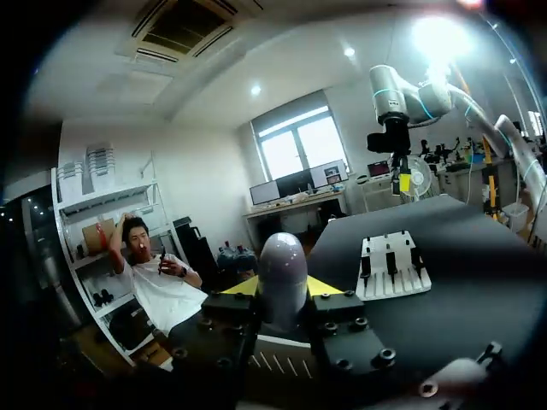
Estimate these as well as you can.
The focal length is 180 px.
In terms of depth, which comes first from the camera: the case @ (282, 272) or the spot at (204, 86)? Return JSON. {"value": "case @ (282, 272)"}
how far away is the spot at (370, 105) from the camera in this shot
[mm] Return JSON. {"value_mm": 2394}
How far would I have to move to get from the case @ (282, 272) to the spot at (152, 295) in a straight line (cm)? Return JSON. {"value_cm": 100.5}
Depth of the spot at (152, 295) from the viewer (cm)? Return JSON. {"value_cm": 69.1}
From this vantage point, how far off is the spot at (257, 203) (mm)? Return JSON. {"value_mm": 3334}
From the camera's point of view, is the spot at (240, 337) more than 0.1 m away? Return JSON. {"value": false}
